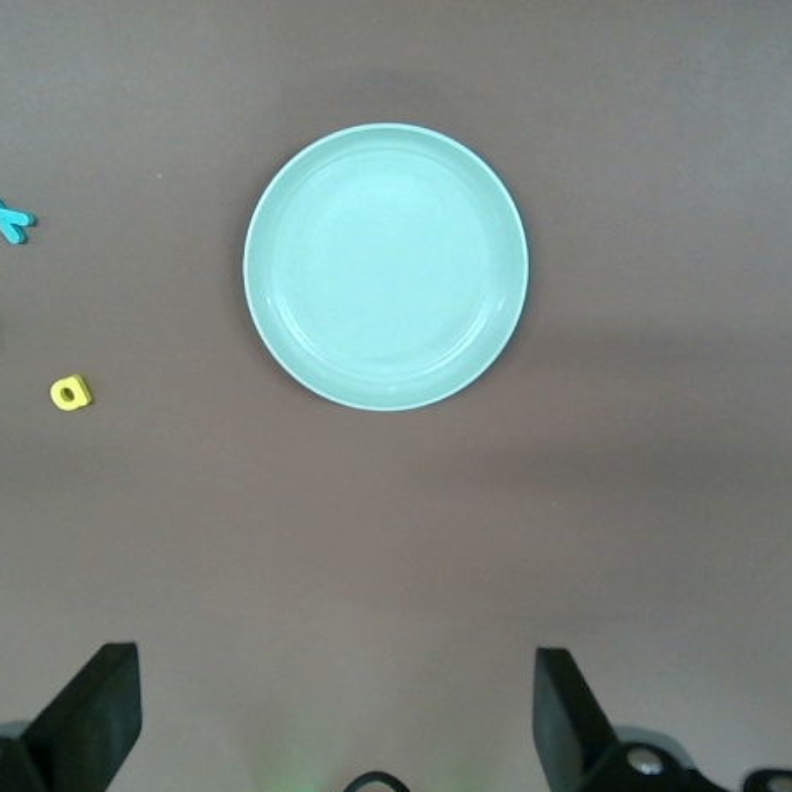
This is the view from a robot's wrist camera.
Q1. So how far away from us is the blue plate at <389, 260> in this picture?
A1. 19.1 in, roughly.

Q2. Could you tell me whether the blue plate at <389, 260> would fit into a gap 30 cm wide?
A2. Yes

